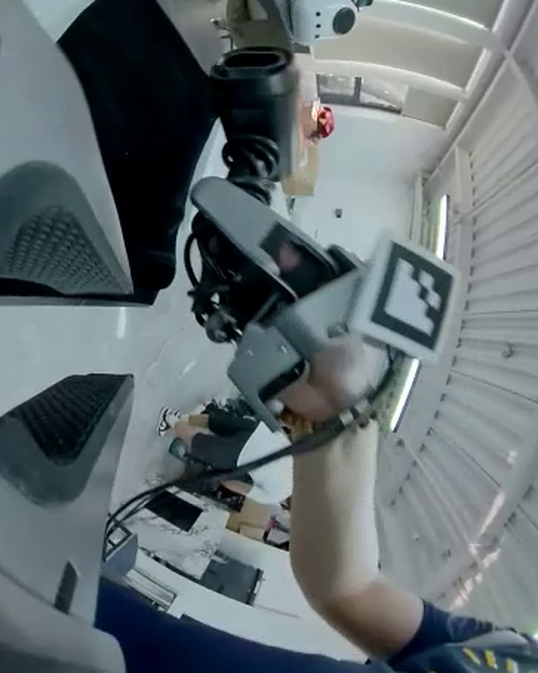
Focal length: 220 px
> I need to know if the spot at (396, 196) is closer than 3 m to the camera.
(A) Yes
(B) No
(B)
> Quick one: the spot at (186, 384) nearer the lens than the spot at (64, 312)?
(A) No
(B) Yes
(A)
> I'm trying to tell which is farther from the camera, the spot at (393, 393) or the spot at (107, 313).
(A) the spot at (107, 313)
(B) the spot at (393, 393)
(B)
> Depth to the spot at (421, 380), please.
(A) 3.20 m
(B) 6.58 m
(A)
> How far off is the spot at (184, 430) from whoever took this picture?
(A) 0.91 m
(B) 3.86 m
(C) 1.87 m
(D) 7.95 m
(C)
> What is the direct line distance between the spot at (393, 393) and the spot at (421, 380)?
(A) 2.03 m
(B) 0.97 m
(B)
